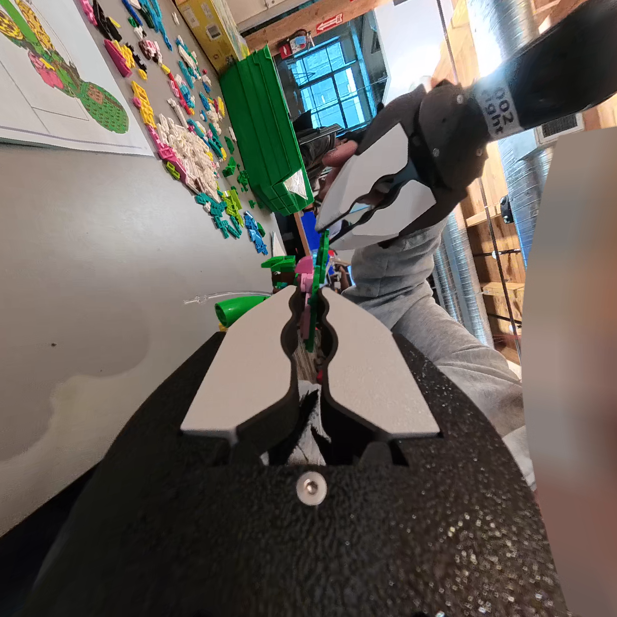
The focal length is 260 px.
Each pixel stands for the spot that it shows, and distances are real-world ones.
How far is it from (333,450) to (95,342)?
179mm

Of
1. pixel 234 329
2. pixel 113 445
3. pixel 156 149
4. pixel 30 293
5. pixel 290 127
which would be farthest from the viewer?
pixel 290 127

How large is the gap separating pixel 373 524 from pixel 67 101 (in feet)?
0.91

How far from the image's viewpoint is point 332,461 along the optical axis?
20.8 cm

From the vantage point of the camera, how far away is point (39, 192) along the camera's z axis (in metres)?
0.14

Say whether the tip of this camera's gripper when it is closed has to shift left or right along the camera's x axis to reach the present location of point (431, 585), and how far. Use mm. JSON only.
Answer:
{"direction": "right", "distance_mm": 18}

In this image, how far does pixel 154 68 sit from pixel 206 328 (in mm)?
320

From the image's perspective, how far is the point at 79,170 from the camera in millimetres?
168

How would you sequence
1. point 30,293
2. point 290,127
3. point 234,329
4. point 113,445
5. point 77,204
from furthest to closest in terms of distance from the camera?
point 290,127 > point 77,204 > point 30,293 > point 234,329 > point 113,445

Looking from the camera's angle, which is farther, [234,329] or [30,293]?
[30,293]

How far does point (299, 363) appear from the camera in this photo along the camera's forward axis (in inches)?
156.31

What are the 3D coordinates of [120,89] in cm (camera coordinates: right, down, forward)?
(-17.1, -19.9, 23.5)

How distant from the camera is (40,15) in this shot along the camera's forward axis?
0.563 feet

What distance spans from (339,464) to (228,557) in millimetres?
186

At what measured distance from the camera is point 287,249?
2019mm

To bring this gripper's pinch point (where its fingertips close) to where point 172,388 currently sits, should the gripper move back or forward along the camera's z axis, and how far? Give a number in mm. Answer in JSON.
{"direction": "back", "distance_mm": 70}

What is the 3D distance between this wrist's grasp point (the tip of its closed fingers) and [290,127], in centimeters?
56.3

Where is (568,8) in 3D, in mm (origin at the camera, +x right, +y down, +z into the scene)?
(2021, -2328, 2011)

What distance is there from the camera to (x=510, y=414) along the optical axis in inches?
11.55

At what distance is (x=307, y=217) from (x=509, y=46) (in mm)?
2160

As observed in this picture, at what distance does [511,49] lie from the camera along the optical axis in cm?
208.2

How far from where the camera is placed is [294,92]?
16.303ft

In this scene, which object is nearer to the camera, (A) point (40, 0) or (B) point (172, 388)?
(B) point (172, 388)

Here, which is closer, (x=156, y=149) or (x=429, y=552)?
(x=429, y=552)

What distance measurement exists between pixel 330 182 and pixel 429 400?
0.19 metres

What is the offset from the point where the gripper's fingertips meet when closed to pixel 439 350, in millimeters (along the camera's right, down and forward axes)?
(191, 71, 236)

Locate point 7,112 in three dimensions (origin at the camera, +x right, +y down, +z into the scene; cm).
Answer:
(-15.4, -10.0, 13.3)
